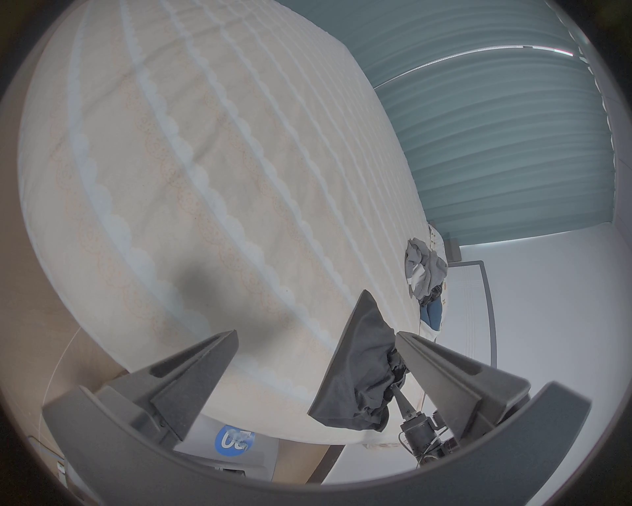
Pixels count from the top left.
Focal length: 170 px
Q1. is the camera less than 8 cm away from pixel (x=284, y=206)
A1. no

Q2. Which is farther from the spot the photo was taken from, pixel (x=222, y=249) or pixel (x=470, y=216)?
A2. pixel (x=470, y=216)

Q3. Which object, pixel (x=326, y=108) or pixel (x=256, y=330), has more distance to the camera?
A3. pixel (x=326, y=108)

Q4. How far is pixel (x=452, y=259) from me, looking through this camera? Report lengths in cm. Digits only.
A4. 137.1

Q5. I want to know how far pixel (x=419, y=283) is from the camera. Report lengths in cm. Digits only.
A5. 53.0

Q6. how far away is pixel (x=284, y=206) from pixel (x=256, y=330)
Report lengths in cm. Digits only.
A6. 13.1

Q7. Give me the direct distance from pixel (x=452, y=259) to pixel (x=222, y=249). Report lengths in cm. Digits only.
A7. 186.7

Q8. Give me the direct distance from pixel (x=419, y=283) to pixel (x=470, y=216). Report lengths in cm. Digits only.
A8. 140.9

